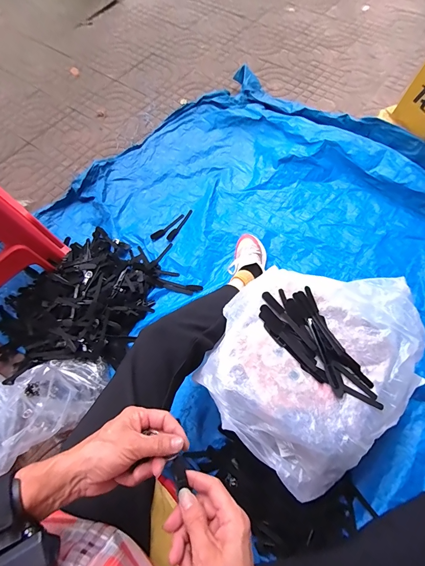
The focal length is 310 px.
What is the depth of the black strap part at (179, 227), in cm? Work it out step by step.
Edges: (192, 211), (167, 240)
True size ≈ 12.6 cm
Size in the image = √((192 − 167)² + (240 − 211)²) = 38 px
Distance = focal length × true size ÷ size in the image = 310 × 12.6 ÷ 38 = 102.8 cm
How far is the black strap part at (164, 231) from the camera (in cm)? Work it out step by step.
Edges: (150, 237), (184, 215)
True size ≈ 13.6 cm
Size in the image = √((184 − 150)² + (237 − 215)²) = 40 px
Distance = focal length × true size ÷ size in the image = 310 × 13.6 ÷ 40 = 105.4 cm
